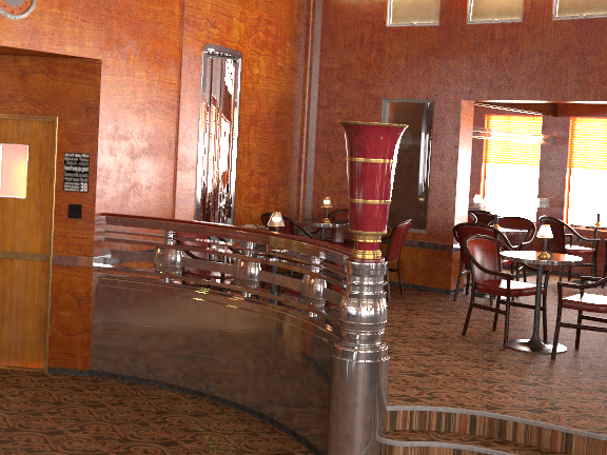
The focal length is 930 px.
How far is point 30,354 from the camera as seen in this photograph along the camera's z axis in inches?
300

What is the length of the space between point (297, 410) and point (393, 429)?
2.71 ft

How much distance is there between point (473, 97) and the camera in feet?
31.3

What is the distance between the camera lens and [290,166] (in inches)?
415

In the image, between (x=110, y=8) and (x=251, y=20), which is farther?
(x=251, y=20)

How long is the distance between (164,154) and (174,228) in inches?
48.8

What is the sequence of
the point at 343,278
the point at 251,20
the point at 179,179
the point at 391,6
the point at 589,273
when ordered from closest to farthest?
the point at 343,278, the point at 179,179, the point at 251,20, the point at 391,6, the point at 589,273

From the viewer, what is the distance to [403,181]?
10171mm

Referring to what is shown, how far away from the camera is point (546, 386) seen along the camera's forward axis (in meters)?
6.04

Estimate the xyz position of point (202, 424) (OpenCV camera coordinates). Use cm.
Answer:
(-66, 130, 631)

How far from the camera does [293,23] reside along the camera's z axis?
33.8ft

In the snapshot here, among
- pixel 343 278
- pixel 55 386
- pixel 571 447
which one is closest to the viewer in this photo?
pixel 571 447

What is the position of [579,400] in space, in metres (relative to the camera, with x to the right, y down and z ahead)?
(1.70, 1.07, 5.70)

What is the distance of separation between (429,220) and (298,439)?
14.4ft

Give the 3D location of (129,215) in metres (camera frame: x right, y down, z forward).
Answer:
(-1.34, -0.10, 7.34)

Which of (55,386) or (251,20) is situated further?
(251,20)

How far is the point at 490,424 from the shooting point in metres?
5.35

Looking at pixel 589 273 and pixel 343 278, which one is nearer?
pixel 343 278

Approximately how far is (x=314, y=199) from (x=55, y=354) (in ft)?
13.3

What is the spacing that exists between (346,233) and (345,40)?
7.16 ft

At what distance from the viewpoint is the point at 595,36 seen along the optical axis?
28.1 ft

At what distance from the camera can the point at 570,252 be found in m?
10.7

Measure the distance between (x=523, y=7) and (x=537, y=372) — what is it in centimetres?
423
